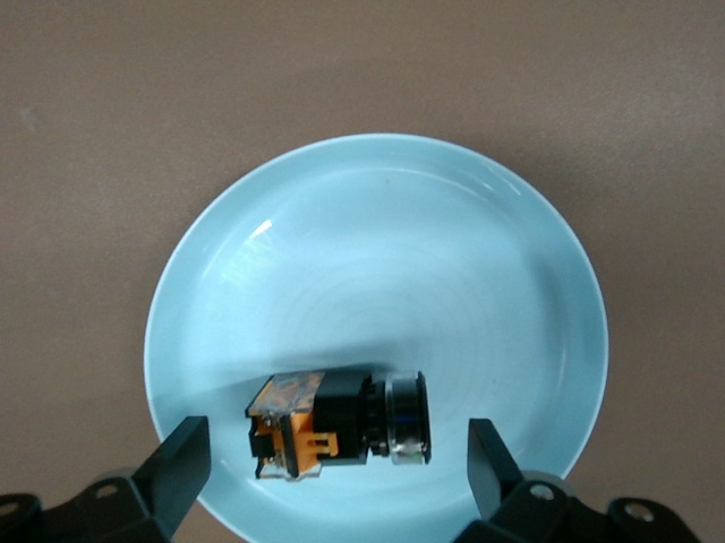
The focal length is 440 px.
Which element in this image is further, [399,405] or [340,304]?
[340,304]

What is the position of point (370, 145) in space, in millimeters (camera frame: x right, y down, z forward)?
(2, -49, 163)

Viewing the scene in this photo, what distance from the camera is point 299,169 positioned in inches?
6.47

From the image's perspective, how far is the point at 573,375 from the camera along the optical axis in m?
0.186

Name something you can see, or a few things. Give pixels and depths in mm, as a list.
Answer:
- switch [337, 454]: 158 mm

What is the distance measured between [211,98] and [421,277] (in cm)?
11.1

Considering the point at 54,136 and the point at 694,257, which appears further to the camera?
the point at 694,257

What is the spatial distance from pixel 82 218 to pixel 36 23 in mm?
74

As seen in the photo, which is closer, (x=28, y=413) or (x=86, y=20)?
(x=86, y=20)

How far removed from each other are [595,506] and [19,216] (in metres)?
0.289

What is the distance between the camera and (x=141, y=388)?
19.1 centimetres

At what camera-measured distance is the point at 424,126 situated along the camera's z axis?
0.179 m

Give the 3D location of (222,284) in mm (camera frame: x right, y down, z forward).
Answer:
(-58, 3, 177)

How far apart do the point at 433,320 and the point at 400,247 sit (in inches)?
1.37

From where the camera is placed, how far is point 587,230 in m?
0.189

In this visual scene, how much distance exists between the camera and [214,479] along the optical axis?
18.6cm

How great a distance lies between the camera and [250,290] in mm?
180

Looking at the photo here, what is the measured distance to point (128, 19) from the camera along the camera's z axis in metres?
0.166
